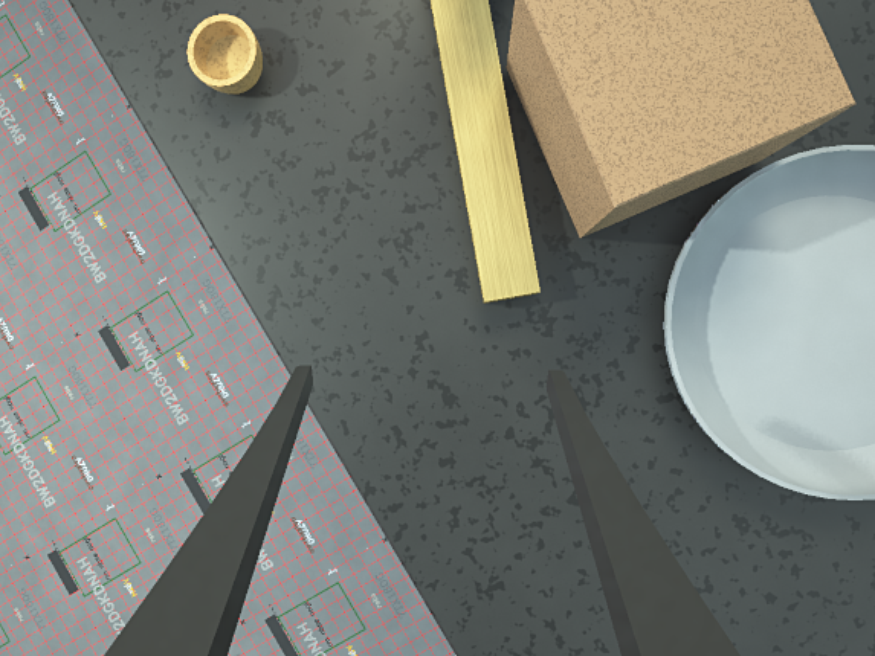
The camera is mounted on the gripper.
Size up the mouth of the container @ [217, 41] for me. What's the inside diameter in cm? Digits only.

3.2

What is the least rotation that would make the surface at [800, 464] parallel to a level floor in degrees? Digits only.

27

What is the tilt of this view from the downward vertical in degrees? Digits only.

4

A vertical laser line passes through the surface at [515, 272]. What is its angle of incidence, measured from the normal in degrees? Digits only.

0

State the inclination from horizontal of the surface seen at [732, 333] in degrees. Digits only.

0

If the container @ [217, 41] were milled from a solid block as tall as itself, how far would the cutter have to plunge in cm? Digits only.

1.2

